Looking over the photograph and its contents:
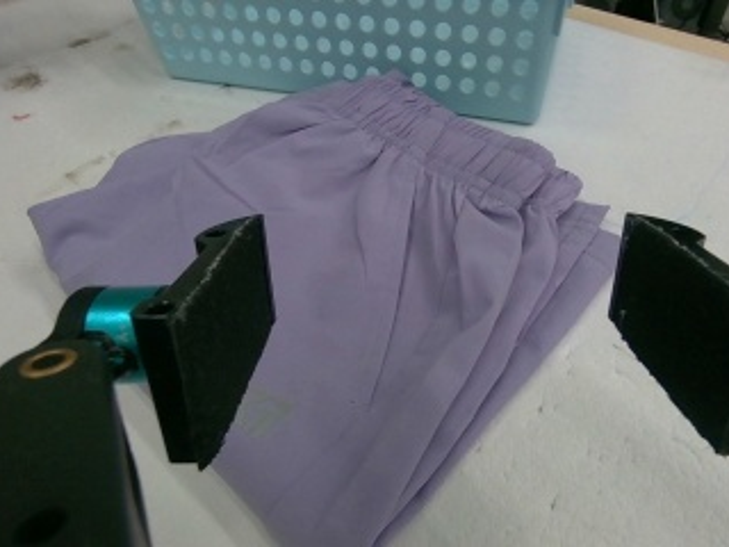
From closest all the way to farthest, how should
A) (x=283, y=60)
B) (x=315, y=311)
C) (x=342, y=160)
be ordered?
(x=315, y=311), (x=342, y=160), (x=283, y=60)

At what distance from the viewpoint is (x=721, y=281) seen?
7.6 centimetres

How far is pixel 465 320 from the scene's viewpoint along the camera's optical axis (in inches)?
7.38

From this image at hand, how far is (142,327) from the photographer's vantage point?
73 millimetres

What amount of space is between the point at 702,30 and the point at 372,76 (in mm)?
1593

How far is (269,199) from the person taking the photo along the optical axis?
0.243m

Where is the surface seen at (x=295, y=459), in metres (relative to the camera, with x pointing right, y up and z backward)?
(-0.024, -0.065, -0.175)

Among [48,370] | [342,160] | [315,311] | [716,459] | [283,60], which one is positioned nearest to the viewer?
[48,370]

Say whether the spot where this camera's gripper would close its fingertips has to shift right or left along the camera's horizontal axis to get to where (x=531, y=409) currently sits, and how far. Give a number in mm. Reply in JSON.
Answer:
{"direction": "right", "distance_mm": 44}

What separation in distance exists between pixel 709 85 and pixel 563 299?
0.221m

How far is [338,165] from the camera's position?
0.816 feet

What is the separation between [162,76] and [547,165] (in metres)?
0.296

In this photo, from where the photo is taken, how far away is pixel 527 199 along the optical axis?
0.734 feet

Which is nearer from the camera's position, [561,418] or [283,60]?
[561,418]

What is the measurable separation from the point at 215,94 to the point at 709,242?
0.317 m

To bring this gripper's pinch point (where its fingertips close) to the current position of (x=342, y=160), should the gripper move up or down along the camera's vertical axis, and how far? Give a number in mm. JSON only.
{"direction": "up", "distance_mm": 63}

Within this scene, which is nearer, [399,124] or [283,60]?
[399,124]

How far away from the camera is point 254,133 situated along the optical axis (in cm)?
26.1

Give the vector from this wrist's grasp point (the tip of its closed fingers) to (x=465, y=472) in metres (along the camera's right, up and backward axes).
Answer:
(0.017, -0.062, -0.055)

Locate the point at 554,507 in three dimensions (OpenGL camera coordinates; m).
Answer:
(0.062, -0.076, -0.156)

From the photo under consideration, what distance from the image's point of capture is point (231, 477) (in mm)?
174

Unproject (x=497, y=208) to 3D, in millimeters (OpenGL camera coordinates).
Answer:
(58, 28, -212)

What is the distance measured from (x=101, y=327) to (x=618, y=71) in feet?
1.182

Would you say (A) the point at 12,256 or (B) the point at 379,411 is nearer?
(B) the point at 379,411

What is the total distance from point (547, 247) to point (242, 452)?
0.475ft

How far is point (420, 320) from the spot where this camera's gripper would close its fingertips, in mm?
94

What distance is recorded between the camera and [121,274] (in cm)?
22.7
